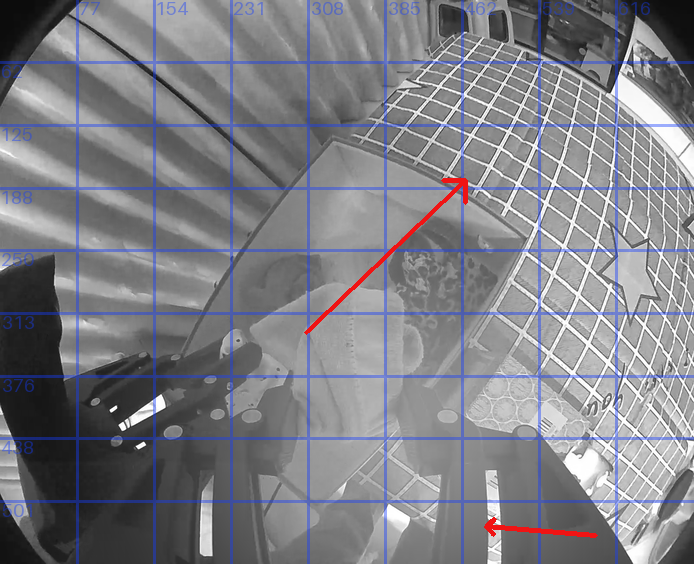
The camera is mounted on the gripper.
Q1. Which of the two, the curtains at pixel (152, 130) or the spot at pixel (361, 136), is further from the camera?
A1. the curtains at pixel (152, 130)

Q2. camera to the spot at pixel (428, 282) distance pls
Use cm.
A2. about 19.0 cm

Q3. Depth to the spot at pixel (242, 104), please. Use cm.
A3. about 59.7 cm

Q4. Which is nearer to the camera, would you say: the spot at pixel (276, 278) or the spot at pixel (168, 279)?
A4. the spot at pixel (276, 278)

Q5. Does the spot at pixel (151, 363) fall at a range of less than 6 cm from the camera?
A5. no

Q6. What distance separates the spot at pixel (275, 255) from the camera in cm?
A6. about 27.8 cm

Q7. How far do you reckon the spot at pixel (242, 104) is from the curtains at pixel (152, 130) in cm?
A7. about 28.8 cm

